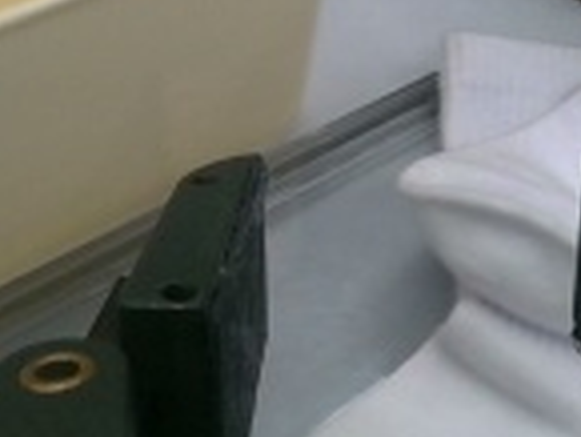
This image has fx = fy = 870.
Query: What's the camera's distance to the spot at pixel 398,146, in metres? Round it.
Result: Somewhere near 0.24 metres.
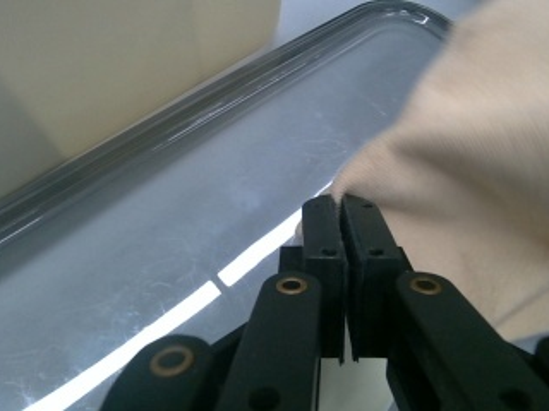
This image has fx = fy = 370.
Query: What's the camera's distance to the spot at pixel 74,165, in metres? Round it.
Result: Somewhere near 0.13 metres.
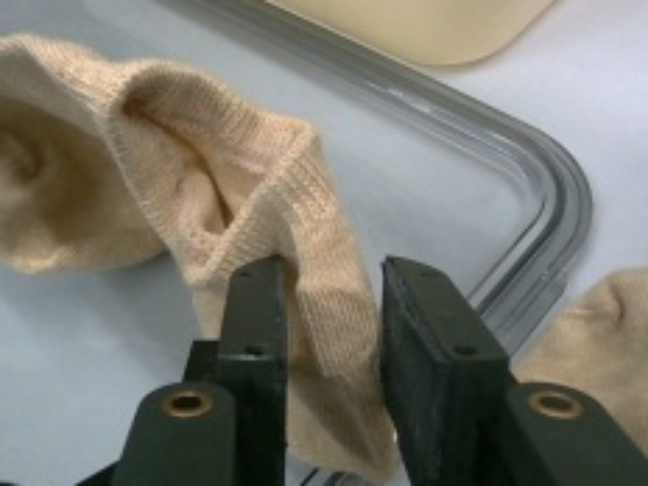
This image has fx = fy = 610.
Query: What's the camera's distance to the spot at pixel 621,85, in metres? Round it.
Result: Somewhere near 0.18 metres.
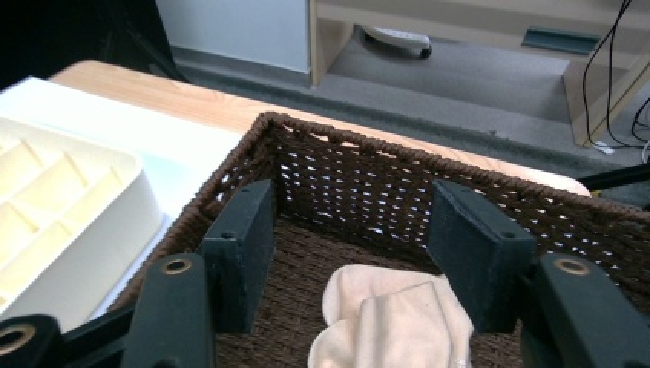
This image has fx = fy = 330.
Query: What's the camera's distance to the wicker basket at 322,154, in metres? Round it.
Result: Somewhere near 0.26 metres.
